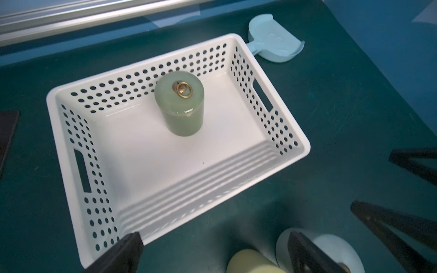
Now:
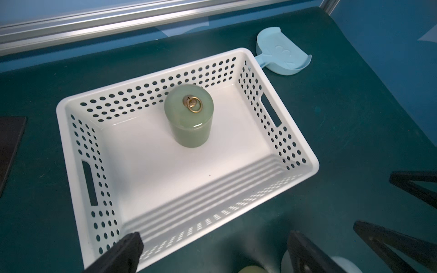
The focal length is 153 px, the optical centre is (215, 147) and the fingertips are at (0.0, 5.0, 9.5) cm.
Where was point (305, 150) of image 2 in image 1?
[296, 132]
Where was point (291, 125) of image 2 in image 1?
[282, 108]
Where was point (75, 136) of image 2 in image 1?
[67, 125]
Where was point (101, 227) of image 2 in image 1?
[95, 213]
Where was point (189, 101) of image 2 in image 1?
[178, 87]
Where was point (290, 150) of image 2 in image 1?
[283, 134]
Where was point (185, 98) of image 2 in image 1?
[174, 83]
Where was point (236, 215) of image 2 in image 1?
[227, 197]
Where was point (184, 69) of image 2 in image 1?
[174, 57]
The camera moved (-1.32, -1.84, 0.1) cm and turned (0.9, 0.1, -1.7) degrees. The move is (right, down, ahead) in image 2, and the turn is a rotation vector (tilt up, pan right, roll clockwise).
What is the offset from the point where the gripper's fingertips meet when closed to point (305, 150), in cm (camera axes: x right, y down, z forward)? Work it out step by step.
Match in image 1: (296, 132)
Lens distortion: small, but non-square pixels can throw off triangulation
Depth by eye ≈ 24.5 cm
Right of the camera = (x - centre x) · depth / focal length = (305 - 215) · 24.5 / 153 = 14.4 cm
Down from the camera = (y - centre y) · depth / focal length = (150 - 147) · 24.5 / 153 = 0.5 cm
Offset = (right, down, depth) - fingertips = (14.4, 0.5, 24.5) - (0.0, 5.0, 9.5) = (14.4, -4.5, 15.0) cm
Would closing now pinch that exact spot? no
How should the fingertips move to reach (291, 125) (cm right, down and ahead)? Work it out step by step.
Match in image 1: (282, 108)
Lens distortion: small, but non-square pixels can throw off triangulation
Depth by eye ≈ 25.5 cm
Right of the camera ≈ 12.8 cm
Down from the camera ≈ -3.5 cm
Offset = (right, down, depth) - fingertips = (12.8, -3.5, 25.5) - (0.0, 5.0, 9.5) = (12.8, -8.5, 16.0) cm
Would closing now pinch that exact spot? no
